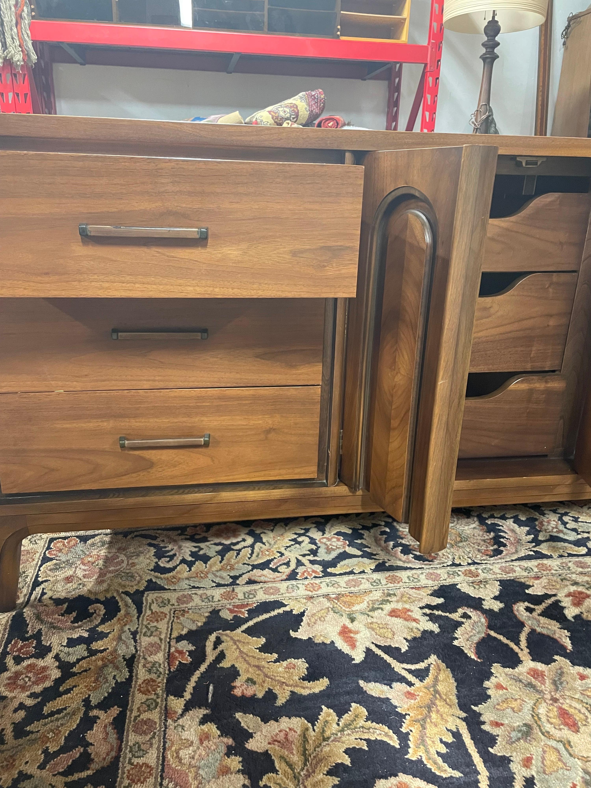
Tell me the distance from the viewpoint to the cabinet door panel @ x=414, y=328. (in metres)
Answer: approx. 0.829 metres
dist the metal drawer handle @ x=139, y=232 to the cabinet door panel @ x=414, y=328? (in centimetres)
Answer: approx. 34.2 centimetres
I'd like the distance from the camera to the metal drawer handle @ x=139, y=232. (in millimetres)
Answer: approx. 766 millimetres
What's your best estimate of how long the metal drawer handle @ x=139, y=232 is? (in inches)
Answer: approx. 5.7 inches
